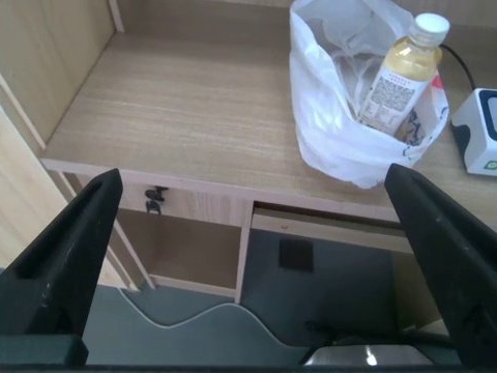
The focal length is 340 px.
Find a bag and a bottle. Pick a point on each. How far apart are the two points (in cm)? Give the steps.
Bag: pixel (346, 31), depth: about 56.9 cm
Bottle: pixel (408, 70), depth: about 39.7 cm
Offset across the image: about 13.0 cm
Depth offset = 56.9 - 39.7 = 17.2 cm
Total distance = sqrt(offset across the image^2 + depth offset^2) = sqrt(13.0^2 + 17.2^2) = 21.6 cm
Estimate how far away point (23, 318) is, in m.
0.070
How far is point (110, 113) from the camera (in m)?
0.525
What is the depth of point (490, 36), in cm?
65.9
